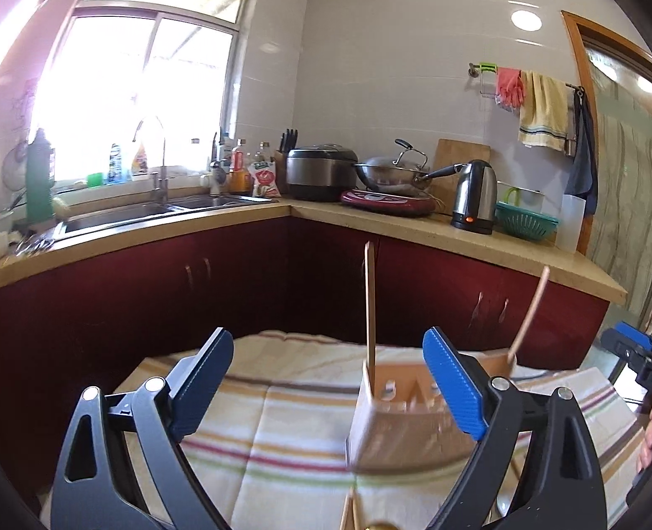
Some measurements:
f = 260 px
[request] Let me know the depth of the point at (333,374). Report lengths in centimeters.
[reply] 41.6 cm
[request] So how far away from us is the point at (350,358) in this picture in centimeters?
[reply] 46.2 cm
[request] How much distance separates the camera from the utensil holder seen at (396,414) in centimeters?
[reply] 17.8 cm
